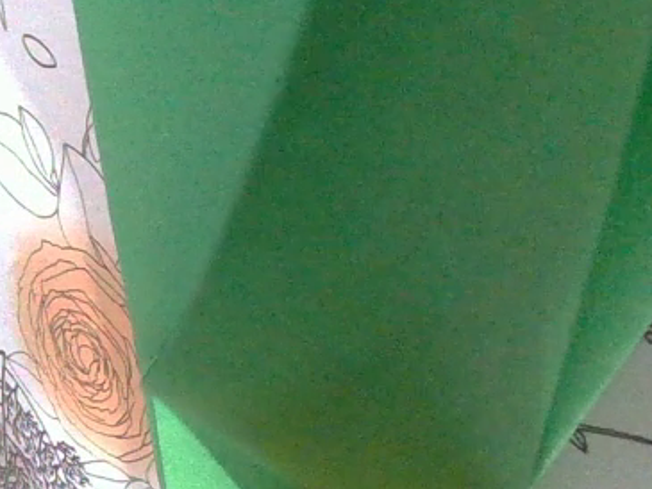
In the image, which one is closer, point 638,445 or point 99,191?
point 638,445

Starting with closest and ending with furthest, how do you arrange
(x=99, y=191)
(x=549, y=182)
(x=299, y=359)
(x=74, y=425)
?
(x=549, y=182)
(x=299, y=359)
(x=99, y=191)
(x=74, y=425)

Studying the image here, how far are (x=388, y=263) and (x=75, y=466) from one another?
0.090 m

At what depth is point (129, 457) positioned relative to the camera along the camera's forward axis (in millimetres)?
114

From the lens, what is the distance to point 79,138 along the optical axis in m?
0.096

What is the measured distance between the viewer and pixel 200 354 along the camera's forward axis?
87mm

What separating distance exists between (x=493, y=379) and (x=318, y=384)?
0.021m

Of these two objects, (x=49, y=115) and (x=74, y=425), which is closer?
(x=49, y=115)

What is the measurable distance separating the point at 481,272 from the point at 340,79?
2.1 centimetres

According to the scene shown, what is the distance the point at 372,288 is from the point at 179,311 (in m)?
0.031

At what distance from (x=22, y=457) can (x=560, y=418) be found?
11.7 centimetres

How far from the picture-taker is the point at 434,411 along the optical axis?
7.0 cm

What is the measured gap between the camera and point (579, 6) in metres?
0.051

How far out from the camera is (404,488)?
0.076m

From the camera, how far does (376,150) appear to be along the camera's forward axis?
0.208 feet

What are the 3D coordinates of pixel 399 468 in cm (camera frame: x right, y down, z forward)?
(0.8, 2.4, 7.5)

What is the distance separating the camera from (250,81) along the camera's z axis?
0.225ft

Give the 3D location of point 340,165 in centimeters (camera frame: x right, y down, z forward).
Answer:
(0.1, -0.7, 6.6)

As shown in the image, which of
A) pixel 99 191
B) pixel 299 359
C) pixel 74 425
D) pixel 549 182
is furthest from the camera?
pixel 74 425

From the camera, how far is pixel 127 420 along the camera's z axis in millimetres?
111

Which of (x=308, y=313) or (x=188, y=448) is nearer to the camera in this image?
(x=308, y=313)

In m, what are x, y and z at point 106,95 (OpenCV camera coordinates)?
(-0.027, -0.018, 0.085)
